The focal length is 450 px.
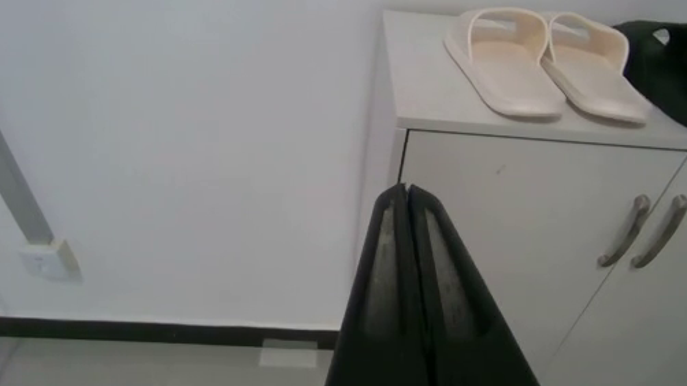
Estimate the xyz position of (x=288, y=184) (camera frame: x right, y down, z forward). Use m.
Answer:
(-0.074, -0.011, 0.597)

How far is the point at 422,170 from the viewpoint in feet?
0.999

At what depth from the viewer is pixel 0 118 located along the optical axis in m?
0.550

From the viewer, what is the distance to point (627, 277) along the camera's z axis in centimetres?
38.0

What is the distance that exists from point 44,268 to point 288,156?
0.414 meters

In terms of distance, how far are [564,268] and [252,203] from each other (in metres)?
0.402

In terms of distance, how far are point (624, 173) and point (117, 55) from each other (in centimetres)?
50.4

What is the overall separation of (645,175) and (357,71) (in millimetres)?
306

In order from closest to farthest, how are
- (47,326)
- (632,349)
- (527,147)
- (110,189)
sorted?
(527,147) → (632,349) → (110,189) → (47,326)

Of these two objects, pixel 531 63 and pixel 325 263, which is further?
pixel 325 263

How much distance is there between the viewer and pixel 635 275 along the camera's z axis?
0.379m

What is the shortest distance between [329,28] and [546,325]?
378mm

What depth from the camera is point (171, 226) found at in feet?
2.117

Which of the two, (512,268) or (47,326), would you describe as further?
(47,326)

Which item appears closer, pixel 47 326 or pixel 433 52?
pixel 433 52

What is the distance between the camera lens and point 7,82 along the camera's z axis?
20.60 inches

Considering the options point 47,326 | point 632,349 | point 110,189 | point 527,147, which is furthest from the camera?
point 47,326

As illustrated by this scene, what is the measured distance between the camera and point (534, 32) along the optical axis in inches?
14.03

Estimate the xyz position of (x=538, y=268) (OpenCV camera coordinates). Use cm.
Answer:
(16.8, 6.6, 37.4)

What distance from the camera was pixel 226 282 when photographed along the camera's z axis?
0.714 meters

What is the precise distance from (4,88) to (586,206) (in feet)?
2.009

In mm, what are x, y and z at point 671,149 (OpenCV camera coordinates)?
(231, -31, 302)

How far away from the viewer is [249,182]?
59.7 cm
